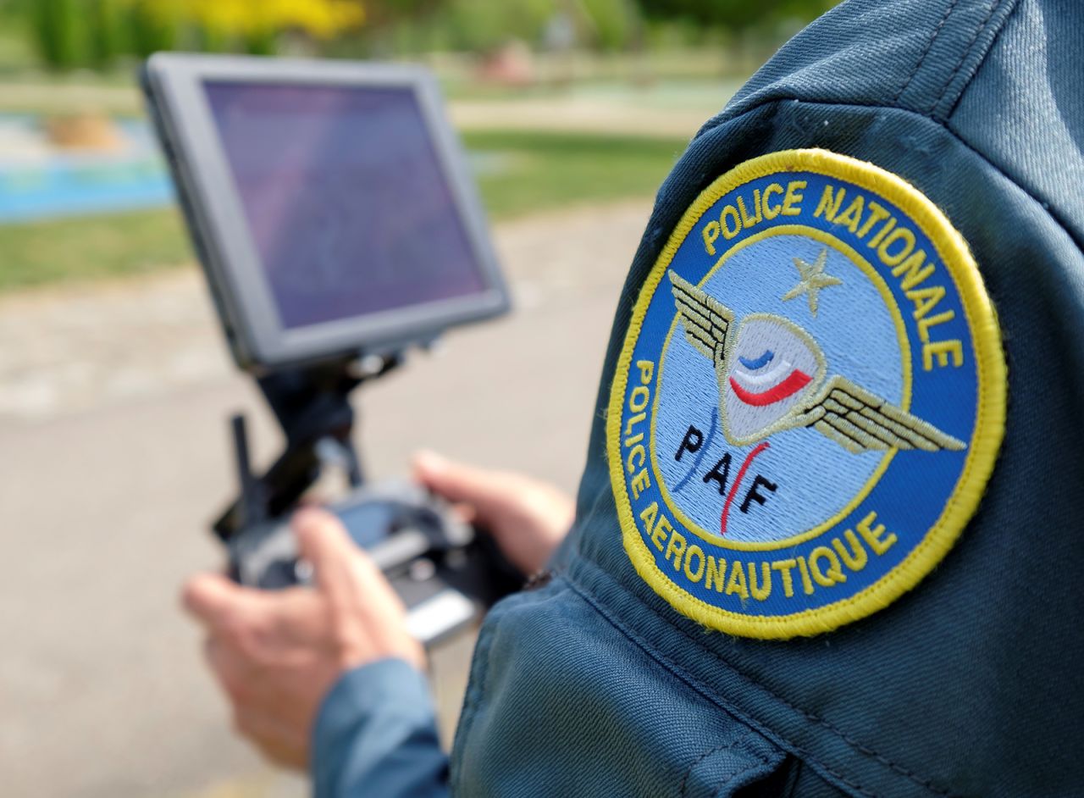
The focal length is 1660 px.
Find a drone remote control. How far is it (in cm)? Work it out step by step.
Pixel: (334, 291)
Opposite edges: (282, 62), (421, 639)
Size in pixels = sqrt((421 - 282)^2 + (639 - 62)^2) = 594 px
Actual size ≈ 25.0 cm
Depth = focal length * actual size / size in pixels = 1660 * 25.0 / 594 = 69.9 cm
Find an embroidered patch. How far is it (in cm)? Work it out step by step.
Pixel: (802, 397)
Opposite edges: (750, 635), (859, 163)
Size in pixels = sqrt((859 - 750)^2 + (635 - 163)^2) = 484 px
Actual size ≈ 10.0 cm
Depth = focal length * actual size / size in pixels = 1660 * 10.0 / 484 = 34.3 cm
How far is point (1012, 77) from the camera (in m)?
0.331
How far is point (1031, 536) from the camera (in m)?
0.319
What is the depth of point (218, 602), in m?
0.647
